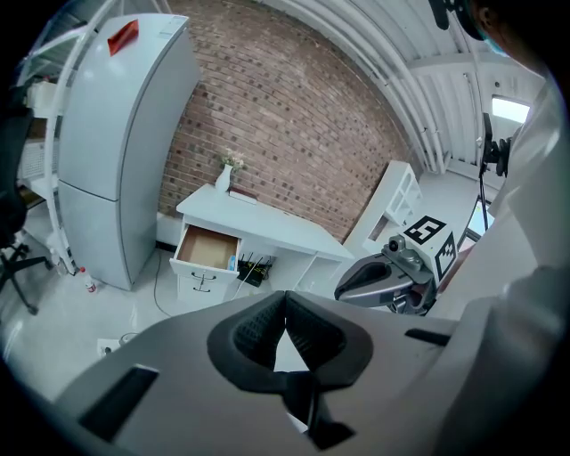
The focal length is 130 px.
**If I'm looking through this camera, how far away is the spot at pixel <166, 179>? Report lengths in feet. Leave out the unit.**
3.0

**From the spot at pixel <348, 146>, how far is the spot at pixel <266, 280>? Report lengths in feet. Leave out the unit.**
5.9

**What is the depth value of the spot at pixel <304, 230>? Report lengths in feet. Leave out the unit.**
3.8

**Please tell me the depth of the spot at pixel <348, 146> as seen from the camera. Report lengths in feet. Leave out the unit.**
4.2

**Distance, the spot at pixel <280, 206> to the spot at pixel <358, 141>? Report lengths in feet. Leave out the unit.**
3.9

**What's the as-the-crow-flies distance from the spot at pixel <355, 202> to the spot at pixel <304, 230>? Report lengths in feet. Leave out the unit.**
3.4

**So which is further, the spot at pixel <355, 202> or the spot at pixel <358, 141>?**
spot at pixel <355, 202>

